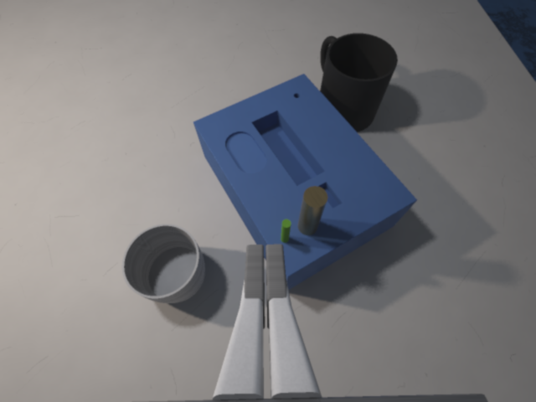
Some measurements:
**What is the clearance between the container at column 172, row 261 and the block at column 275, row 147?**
Approximately 5.9 centimetres.

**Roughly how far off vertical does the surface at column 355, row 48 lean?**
Approximately 0°.

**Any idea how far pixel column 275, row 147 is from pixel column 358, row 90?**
Approximately 12.3 centimetres.

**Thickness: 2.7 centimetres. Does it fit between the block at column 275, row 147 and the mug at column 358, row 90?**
Nope.

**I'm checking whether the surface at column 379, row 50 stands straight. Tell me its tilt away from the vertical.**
Approximately 0°.

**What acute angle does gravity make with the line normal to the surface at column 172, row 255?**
Approximately 0°.

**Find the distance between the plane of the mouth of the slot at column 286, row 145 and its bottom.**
Approximately 2.3 centimetres.

